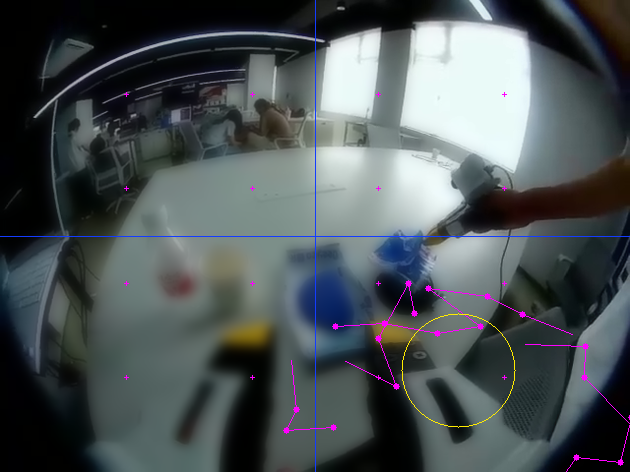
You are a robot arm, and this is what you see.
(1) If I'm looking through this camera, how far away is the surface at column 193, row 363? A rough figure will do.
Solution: approximately 0.19 m
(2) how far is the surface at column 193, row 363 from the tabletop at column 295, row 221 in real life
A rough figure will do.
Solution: approximately 0.37 m
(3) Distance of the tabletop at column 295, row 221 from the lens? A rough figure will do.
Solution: approximately 0.49 m
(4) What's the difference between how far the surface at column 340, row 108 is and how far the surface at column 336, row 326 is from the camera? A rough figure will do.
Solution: approximately 3.46 m
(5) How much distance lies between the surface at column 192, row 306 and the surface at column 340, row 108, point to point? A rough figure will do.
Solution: approximately 4.44 m
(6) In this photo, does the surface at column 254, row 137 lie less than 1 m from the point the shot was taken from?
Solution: no
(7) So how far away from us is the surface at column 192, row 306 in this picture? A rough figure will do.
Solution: approximately 0.23 m
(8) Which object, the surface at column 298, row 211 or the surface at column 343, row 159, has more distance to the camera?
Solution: the surface at column 343, row 159
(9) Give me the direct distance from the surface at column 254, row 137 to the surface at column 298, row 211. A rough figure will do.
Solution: approximately 2.30 m
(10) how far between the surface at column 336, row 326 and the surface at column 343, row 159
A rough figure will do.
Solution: approximately 0.90 m
